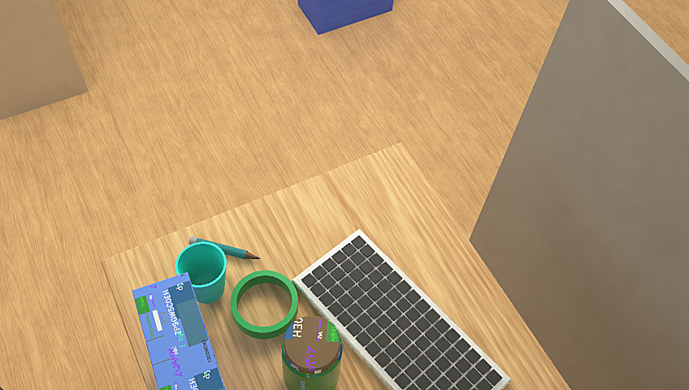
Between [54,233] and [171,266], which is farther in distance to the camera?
[54,233]

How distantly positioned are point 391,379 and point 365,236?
0.215m

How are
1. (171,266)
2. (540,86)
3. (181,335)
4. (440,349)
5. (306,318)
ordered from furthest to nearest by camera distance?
(540,86) > (171,266) > (440,349) > (306,318) > (181,335)

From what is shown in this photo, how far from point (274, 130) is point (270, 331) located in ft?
3.913

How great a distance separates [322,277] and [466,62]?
1438 millimetres

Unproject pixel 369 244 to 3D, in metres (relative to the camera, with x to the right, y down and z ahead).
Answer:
(0.036, 0.073, 1.003)

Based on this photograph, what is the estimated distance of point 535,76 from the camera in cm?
220.9

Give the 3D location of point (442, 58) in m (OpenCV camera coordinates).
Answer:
(0.320, -0.447, 2.233)

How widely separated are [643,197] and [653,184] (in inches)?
1.47

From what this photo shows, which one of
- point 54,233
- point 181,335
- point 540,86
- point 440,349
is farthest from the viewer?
point 54,233

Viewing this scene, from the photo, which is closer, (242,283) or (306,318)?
(306,318)

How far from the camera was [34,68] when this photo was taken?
75.60 inches

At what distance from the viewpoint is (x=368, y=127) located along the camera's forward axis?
2063 mm

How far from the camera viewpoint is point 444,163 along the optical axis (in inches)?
78.96

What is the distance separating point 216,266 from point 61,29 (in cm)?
121.5

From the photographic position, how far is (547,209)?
1.321 metres

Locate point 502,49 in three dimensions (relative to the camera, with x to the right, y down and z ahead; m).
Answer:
(0.524, -0.481, 2.266)

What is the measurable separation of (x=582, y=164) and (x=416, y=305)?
0.430 metres

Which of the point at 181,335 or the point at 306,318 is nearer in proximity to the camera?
the point at 181,335

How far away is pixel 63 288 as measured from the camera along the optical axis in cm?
173.9

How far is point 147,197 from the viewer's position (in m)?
1.894

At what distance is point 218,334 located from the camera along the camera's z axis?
36.76 inches

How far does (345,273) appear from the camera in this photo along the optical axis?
97.7cm
